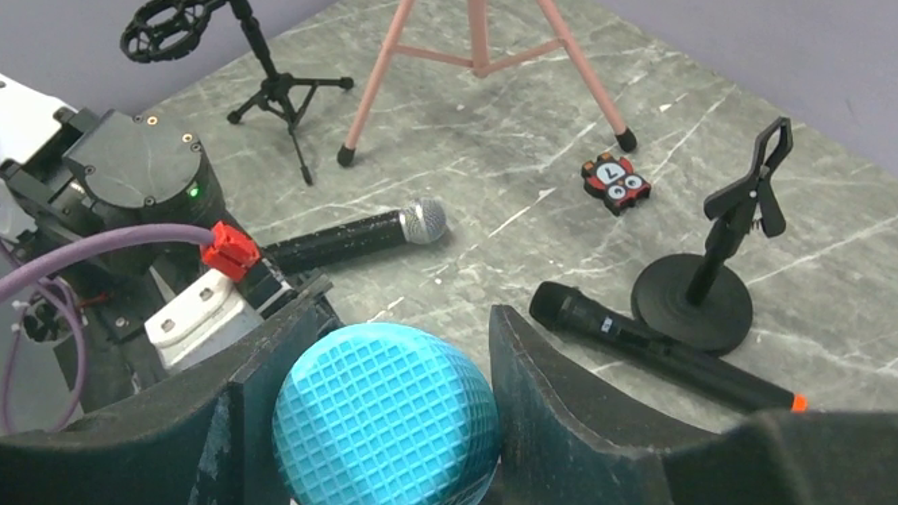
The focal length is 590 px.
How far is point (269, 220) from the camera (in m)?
0.712
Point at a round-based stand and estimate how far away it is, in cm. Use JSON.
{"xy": [709, 324], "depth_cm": 54.4}
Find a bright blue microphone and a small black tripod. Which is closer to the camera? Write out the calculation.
Bright blue microphone: pixel (386, 428), depth ≈ 10.0 cm
Small black tripod: pixel (153, 41), depth ≈ 59.9 cm
Compare the depths: 10.0 < 59.9
Answer: bright blue microphone
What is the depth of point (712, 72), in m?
0.737
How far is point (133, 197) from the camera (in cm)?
27.2
